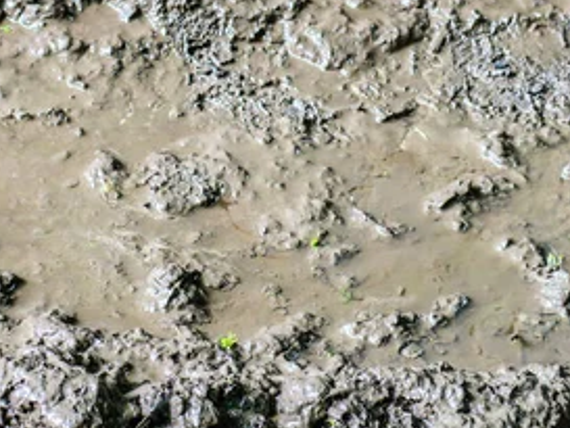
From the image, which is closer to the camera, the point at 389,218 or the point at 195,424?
the point at 195,424

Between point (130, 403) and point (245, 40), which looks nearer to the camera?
point (130, 403)

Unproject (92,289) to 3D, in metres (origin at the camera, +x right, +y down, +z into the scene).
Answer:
(-0.76, 0.30, 4.42)

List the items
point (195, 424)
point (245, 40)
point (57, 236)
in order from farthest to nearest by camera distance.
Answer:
point (245, 40)
point (57, 236)
point (195, 424)

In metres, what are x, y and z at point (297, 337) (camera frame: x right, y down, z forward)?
(0.05, 0.47, 4.37)

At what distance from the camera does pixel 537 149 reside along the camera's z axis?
17.4ft

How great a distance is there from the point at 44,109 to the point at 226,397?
1789 mm

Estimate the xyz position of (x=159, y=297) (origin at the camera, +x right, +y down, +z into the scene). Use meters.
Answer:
(-0.49, 0.33, 4.39)

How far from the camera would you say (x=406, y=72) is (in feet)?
18.1

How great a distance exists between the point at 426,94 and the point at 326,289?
4.27ft

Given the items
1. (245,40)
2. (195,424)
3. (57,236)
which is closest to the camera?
(195,424)

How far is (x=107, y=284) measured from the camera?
14.6 feet

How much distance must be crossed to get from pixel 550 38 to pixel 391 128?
3.48 ft

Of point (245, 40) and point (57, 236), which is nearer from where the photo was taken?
point (57, 236)

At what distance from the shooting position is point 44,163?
486cm

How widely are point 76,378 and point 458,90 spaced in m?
2.53

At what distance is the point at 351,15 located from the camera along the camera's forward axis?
5.59 metres

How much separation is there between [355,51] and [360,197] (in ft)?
2.85

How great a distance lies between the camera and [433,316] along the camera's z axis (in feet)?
15.0

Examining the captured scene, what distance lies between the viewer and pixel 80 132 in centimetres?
501

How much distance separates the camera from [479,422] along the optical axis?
408 cm

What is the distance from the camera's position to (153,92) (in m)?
5.23

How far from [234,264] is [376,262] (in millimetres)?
600
